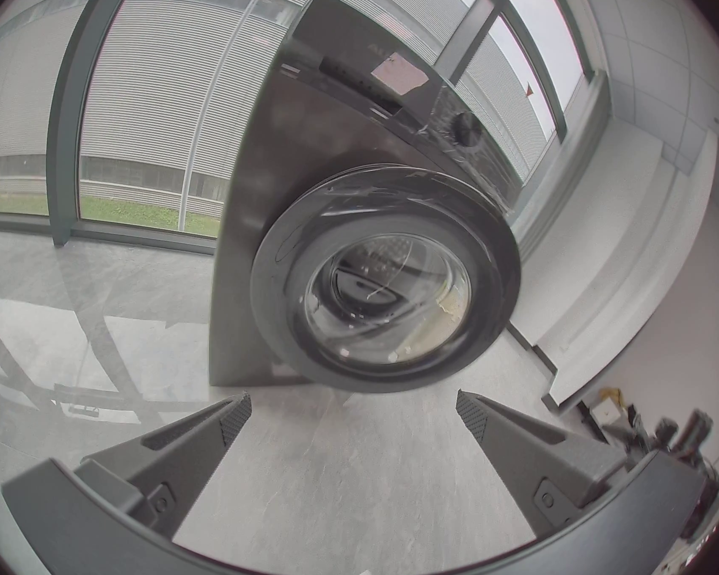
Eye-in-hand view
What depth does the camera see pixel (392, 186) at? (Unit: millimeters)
around 251 mm
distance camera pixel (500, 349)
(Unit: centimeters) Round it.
around 175 cm
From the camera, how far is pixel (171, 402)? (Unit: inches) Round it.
around 16 in
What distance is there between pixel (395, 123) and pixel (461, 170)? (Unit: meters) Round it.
around 0.16 m
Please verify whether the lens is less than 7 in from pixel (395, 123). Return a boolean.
false
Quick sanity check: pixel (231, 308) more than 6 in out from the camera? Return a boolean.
true
